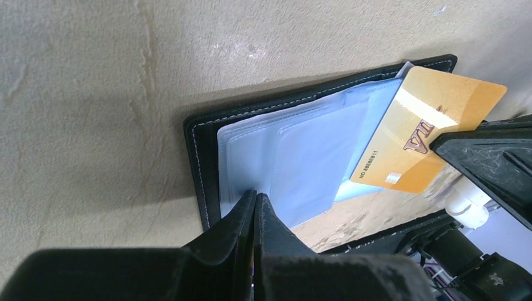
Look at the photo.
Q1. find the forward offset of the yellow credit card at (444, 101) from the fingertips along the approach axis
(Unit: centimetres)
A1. 3.8 centimetres.

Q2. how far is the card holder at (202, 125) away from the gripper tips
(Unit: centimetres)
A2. That's about 5.8 centimetres.

